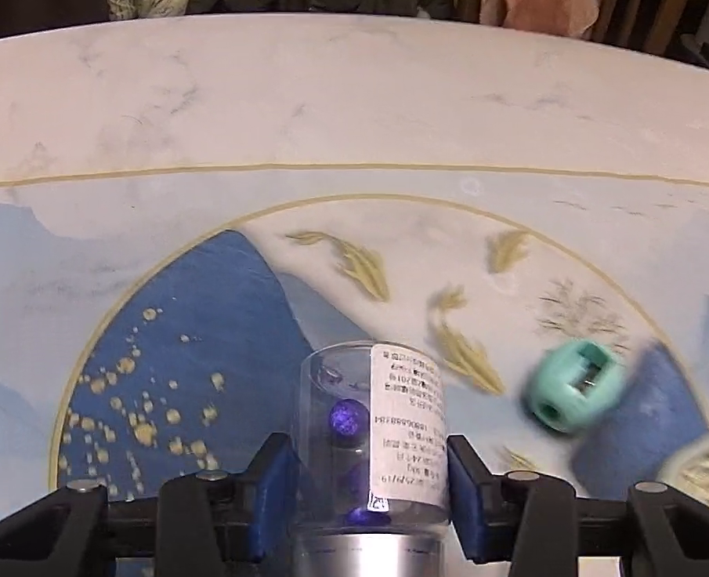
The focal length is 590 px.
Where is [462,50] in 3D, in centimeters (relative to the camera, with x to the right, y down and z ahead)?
(7.5, -16.7, 38.4)

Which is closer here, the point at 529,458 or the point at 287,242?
the point at 529,458

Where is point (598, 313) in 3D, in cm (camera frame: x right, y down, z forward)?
(10.4, 1.0, 23.6)

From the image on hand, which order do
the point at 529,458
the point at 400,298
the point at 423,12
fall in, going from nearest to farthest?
the point at 529,458
the point at 400,298
the point at 423,12

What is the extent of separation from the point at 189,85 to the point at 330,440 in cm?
26.3

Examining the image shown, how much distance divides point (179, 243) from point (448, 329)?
0.379 feet

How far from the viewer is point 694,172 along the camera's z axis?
0.326 m

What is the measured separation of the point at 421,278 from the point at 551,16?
0.893 m

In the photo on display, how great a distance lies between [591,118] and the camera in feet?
1.134

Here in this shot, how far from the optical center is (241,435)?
185 millimetres

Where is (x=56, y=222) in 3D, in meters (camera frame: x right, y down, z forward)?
(-0.134, -0.031, 0.240)

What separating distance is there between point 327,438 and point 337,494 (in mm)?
13

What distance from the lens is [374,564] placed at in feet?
0.361

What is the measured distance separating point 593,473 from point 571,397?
0.030 m

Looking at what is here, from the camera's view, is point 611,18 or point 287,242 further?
point 611,18

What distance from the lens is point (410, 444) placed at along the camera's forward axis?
123 mm

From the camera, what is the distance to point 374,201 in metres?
0.267

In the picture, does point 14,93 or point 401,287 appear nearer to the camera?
point 401,287

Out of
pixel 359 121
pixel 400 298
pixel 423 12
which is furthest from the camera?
pixel 423 12

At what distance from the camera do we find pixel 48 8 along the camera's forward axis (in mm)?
2055

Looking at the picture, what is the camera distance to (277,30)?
375 millimetres

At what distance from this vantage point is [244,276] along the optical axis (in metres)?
0.229

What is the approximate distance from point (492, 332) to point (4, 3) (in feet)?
9.370
